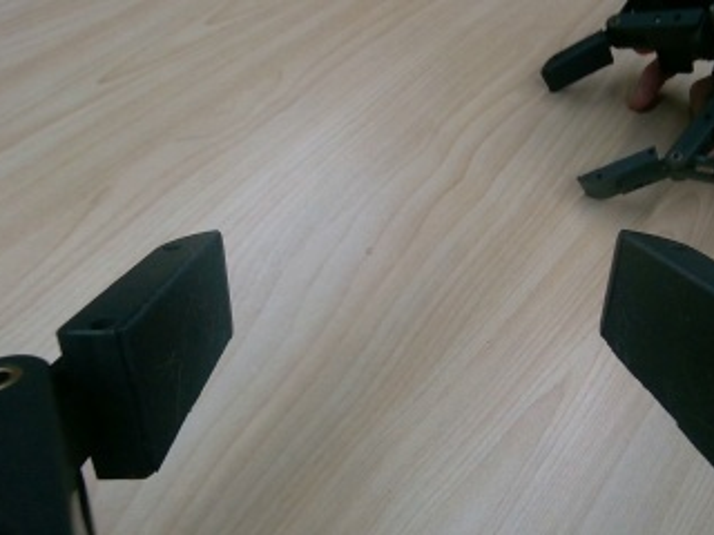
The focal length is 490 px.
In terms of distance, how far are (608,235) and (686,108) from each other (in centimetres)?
13.2

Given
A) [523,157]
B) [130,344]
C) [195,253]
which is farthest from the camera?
[523,157]

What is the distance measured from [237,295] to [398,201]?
0.320 feet

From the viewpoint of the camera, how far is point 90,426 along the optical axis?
2.87 inches

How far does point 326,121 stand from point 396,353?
0.142m

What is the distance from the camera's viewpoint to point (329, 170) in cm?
26.9

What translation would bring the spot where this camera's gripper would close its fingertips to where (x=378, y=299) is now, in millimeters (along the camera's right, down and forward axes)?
(-6, 14, 127)

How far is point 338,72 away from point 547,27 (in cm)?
16.1

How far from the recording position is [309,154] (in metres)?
0.272

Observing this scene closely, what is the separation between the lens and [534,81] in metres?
0.313

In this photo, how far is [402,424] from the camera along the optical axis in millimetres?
213

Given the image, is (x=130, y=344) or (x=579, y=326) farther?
(x=579, y=326)

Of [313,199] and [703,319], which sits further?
[313,199]

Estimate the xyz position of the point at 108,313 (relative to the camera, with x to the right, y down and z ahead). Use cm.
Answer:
(-3.7, 0.7, 7.3)

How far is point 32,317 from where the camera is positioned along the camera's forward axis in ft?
0.730

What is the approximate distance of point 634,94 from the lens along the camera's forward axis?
11.98 inches

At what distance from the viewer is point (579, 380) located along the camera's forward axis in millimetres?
227

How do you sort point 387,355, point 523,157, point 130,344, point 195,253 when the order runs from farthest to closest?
point 523,157 > point 387,355 > point 195,253 > point 130,344

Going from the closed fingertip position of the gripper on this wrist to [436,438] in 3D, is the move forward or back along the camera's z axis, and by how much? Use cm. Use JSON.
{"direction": "forward", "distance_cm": 10.1}

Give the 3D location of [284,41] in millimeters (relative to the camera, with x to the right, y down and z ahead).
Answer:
(-46, -144, 310)

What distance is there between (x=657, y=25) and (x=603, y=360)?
0.606 ft

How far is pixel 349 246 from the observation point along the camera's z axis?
0.817 ft

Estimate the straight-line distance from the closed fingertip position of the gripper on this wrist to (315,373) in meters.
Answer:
0.123

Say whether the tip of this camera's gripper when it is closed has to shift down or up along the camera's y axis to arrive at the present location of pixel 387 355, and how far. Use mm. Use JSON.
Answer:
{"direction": "down", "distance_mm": 39}

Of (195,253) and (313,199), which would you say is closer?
(195,253)

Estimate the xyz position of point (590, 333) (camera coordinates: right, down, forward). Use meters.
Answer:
(0.118, 0.033, 0.238)

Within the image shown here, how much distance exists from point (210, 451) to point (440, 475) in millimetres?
97
